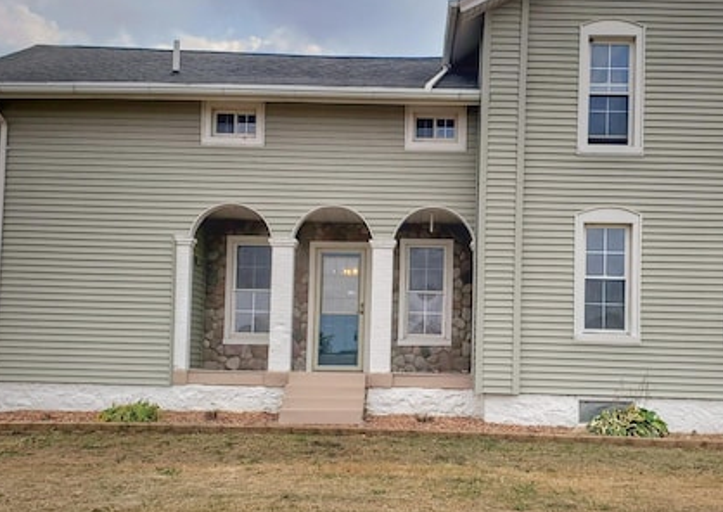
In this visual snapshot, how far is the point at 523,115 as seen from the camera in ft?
36.1

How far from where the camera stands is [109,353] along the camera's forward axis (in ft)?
39.4

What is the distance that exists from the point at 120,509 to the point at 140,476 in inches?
49.0

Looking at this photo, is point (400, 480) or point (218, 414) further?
point (218, 414)

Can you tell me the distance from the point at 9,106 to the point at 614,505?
9655 millimetres

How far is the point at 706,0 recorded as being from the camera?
35.7 ft

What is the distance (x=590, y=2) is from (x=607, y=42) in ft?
1.92

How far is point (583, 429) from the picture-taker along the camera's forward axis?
35.4ft

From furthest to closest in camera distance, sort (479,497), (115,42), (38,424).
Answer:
(115,42) → (38,424) → (479,497)

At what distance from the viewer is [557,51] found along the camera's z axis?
1105 centimetres

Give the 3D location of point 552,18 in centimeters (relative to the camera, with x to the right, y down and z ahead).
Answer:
(256, -319, 1106)

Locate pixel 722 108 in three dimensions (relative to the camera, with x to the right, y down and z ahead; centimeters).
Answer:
(480, -196, 1090)

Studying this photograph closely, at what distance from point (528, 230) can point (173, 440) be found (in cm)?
511

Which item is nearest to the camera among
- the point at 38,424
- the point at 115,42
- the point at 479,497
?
the point at 479,497

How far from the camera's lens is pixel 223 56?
1436cm

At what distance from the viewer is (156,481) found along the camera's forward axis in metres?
7.99

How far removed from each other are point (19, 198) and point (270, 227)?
3.51 meters

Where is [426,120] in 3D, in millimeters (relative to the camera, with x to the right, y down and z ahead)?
(922, -1931, 11917)

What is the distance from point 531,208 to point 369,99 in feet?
8.75

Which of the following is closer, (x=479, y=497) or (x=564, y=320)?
(x=479, y=497)

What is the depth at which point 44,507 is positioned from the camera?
705 centimetres

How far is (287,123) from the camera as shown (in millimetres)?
11967

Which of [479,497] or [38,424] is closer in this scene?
[479,497]
